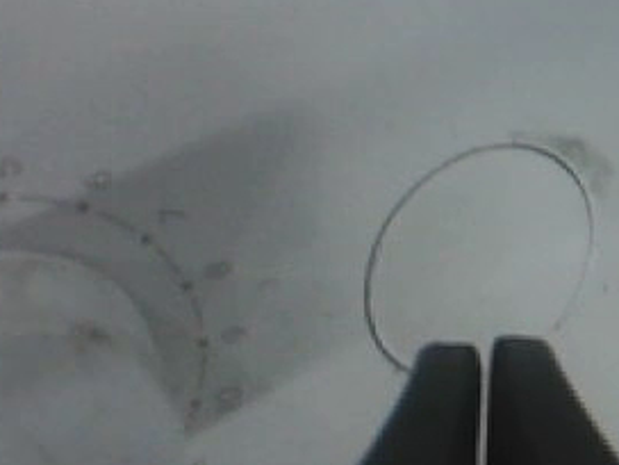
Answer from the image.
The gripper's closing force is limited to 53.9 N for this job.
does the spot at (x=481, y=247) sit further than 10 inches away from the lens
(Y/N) N
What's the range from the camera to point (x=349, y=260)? Roughly 5.7 inches
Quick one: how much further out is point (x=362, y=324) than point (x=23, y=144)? Roughly 1.0 inches
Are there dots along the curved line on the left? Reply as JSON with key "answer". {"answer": "yes"}
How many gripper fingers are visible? Two fingers
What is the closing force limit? 53.9 N
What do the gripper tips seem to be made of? They seem to be made of dark rubber or plastic.
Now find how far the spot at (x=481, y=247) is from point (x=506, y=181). Roughly 0.4 inches
